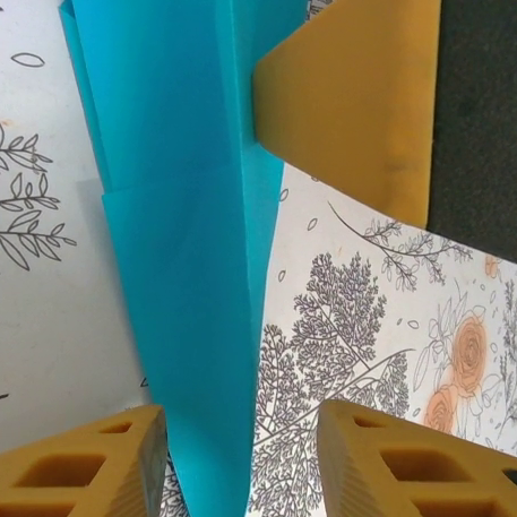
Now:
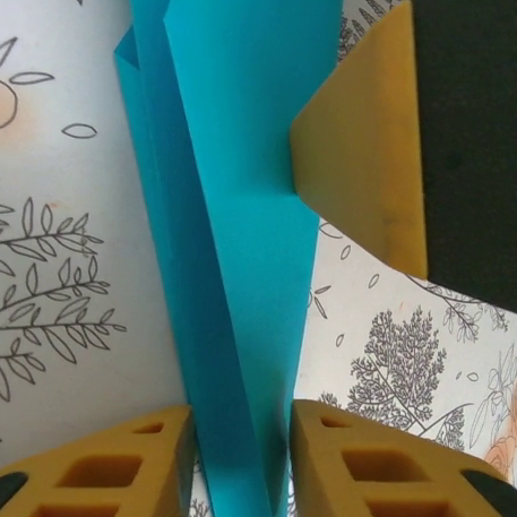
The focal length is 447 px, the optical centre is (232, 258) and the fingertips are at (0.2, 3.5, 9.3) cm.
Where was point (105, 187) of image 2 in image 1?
[53, 112]
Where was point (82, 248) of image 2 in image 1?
[32, 165]
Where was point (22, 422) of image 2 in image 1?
out of view
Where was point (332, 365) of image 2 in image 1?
[275, 299]
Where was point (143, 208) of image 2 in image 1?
[87, 137]
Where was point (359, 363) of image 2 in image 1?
[301, 299]
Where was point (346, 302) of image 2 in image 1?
[286, 241]
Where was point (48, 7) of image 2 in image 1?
out of view
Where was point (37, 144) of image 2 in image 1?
out of view
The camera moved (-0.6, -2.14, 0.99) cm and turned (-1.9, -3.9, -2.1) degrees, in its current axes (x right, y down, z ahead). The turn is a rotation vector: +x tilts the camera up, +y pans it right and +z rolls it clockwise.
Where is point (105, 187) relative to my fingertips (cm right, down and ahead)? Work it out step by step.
Match in image 1: (53, 112)
Lens distortion: small
With the camera's turn undone = (53, 112) rotated by (1.9, 3.9, 2.1) degrees = (91, 93)
Parallax in y = 93 - 187 = -94 px
Pixels from centre = 93 - 258 = -165 px
Depth = (focal length * move down - pixels from centre * move ahead) / parallax = (447 * (-2.14) - (-165) * 0.99) / (-94) = (-956.58 - (-163.35)) / (-94) = -793.23 / (-94) = 8.4 cm
Right of the camera = (x - centre x) * depth / focal length = (105 - 232) * 8.4 / 447 = -2.4 cm
Down from the camera = (y - centre y) * depth / focal length = (187 - 258) * 8.4 / 447 = -1.3 cm
Offset = (right, down, depth) - fingertips = (-2.4, -1.3, 8.4) - (0.2, 3.5, 9.3) = (-2.6, -4.8, -0.9) cm
If I closed now, would that point be between the fingertips? no
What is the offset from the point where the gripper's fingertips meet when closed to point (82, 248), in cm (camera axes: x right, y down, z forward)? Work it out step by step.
Match in image 1: (32, 165)
Lens distortion: small
With the camera's turn undone = (32, 165) rotated by (1.9, 3.9, 2.1) degrees = (70, 146)
Parallax in y = 146 - 248 = -102 px
Pixels from centre = 146 - 258 = -112 px
Depth = (focal length * move down - pixels from centre * move ahead) / parallax = (447 * (-2.14) - (-112) * 0.99) / (-102) = (-956.58 - (-110.88)) / (-102) = -845.7 / (-102) = 8.3 cm
Right of the camera = (x - centre x) * depth / focal length = (82 - 232) * 8.3 / 447 = -2.8 cm
Down from the camera = (y - centre y) * depth / focal length = (248 - 258) * 8.3 / 447 = -0.2 cm
Offset = (right, down, depth) - fingertips = (-2.8, -0.2, 8.3) - (0.2, 3.5, 9.3) = (-3.0, -3.7, -1.0) cm
If I closed now, would that point be between the fingertips? no
